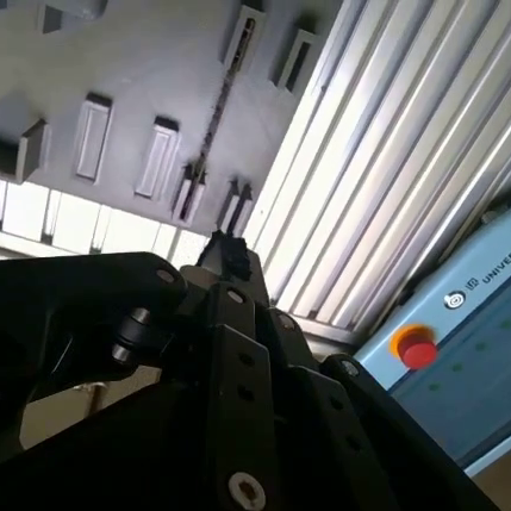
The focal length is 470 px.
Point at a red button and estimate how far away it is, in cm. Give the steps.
Pixel: (416, 350)
Edge pixels: (406, 335), (427, 366)
Size in the image = √((427 - 406)² + (366 - 335)²) = 37 px
Physical size ≈ 3.0 cm
Depth = focal length × physical size / size in the image = 470 × 3.0 / 37 = 38.1 cm
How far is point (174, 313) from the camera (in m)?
0.11
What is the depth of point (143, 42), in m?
0.29
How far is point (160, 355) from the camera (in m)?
0.11
